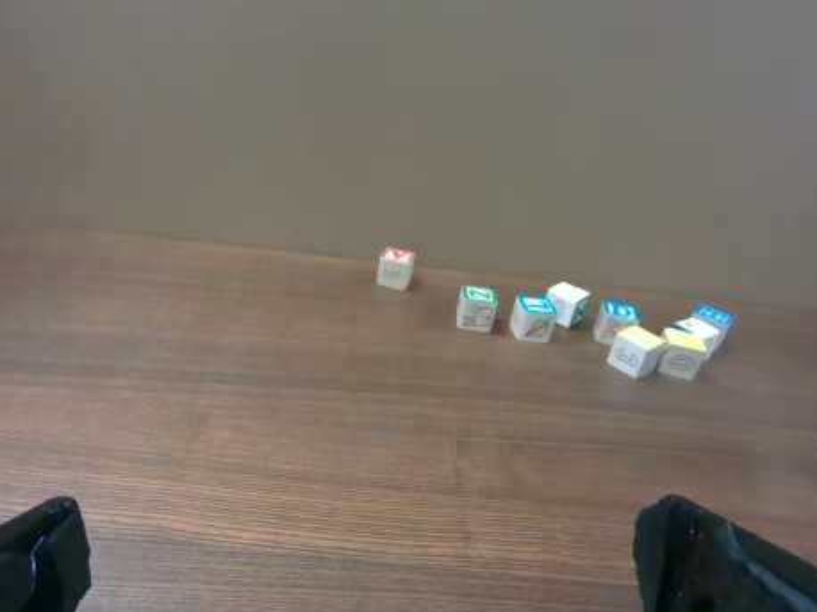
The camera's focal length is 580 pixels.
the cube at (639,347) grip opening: 3.9 centimeters.
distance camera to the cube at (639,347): 47.3 centimeters.
